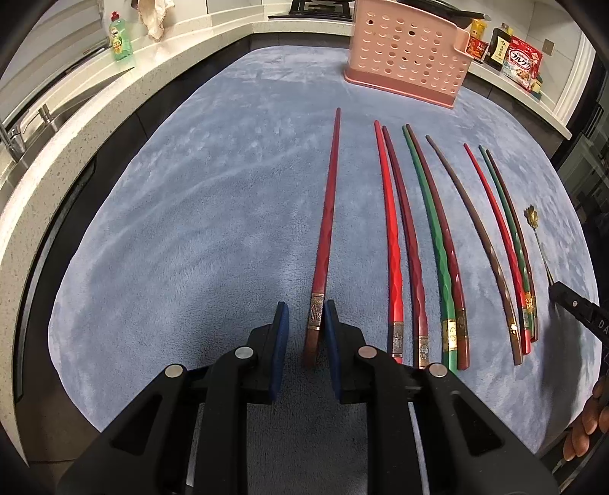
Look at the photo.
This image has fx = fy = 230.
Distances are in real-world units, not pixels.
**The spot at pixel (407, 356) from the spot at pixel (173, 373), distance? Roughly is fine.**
Roughly 0.12 m.

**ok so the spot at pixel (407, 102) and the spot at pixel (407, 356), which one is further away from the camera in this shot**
The spot at pixel (407, 102).

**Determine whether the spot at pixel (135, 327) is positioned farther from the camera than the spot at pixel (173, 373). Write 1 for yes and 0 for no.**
1

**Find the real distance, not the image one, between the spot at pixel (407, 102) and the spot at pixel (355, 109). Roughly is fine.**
Roughly 0.10 m.

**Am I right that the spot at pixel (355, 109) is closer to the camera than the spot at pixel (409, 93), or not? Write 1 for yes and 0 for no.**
1

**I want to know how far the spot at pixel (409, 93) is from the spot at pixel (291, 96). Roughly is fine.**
Roughly 0.18 m.

